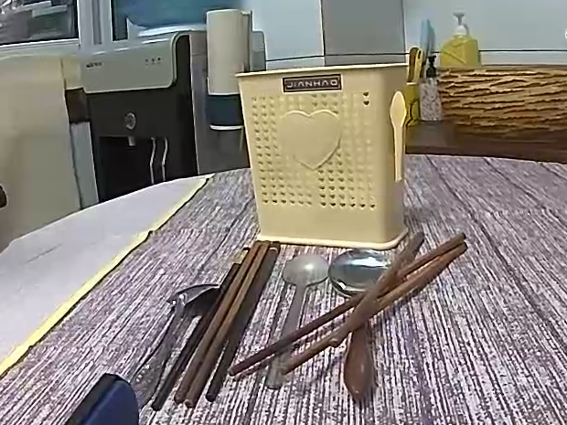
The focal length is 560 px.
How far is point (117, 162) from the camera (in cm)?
117.8
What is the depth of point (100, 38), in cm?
123.5
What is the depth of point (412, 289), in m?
0.380
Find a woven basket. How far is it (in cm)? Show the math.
Location: (506, 98)
Opposite edges: (528, 64), (529, 132)
Apparent size = √((529 − 528)² + (132 − 64)²) = 68 px
Physical size ≈ 12.3 cm
Depth = focal length × physical size ÷ apparent size = 560 × 12.3 ÷ 68 = 101.3 cm
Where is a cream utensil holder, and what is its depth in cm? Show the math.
Location: (323, 135)
Opposite edges: (250, 162), (399, 155)
Apparent size = √((399 − 250)² + (162 − 155)²) = 149 px
Physical size ≈ 13.4 cm
Depth = focal length × physical size ÷ apparent size = 560 × 13.4 ÷ 149 = 50.4 cm
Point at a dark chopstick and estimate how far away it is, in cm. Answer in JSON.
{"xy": [231, 350], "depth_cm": 31.2}
